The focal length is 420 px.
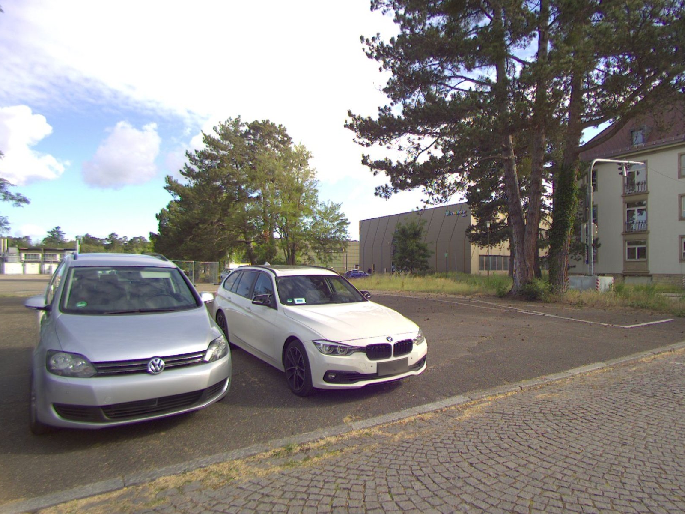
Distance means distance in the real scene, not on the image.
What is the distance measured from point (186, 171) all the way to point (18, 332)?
43.4 m

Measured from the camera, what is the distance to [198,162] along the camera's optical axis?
49.5 metres

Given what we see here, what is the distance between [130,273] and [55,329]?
1292 mm

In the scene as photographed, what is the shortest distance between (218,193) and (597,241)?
42416 millimetres

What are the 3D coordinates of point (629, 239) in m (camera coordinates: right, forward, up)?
(28.57, 40.69, 1.71)

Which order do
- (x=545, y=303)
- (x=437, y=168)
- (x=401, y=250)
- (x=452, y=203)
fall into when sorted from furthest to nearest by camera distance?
(x=452, y=203), (x=401, y=250), (x=545, y=303), (x=437, y=168)

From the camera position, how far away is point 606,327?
9908 millimetres

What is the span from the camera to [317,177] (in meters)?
48.5

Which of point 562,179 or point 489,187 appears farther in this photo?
point 489,187

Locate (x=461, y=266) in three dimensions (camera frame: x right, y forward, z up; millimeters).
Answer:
(16315, 56857, -1206)

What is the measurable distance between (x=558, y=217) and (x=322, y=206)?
98.6 feet

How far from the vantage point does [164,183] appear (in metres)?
46.0

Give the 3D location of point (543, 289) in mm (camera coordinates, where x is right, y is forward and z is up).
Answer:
(8161, 16704, -1257)

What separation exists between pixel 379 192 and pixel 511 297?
7466 millimetres

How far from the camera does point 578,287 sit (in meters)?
17.2

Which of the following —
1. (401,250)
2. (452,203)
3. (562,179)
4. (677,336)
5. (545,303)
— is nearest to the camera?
(677,336)

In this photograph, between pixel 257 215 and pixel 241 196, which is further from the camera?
pixel 241 196

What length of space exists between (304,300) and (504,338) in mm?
4551

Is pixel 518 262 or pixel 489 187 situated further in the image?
pixel 489 187

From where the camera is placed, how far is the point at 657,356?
7088 millimetres

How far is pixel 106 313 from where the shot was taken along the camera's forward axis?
420cm

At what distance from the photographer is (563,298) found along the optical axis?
1537 centimetres

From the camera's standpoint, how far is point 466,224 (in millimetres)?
47498
